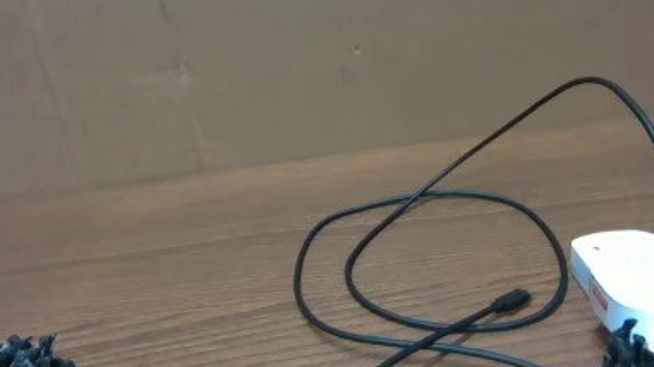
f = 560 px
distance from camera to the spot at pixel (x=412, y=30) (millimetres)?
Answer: 574
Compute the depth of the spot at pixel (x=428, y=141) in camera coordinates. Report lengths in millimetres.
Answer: 630
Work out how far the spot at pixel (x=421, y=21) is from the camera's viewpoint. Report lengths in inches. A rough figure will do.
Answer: 22
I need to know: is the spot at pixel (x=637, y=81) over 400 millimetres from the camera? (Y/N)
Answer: Y
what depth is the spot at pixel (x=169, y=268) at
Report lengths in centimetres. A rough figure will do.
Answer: 48
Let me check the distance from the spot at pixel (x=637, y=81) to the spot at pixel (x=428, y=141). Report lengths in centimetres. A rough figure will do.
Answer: 23
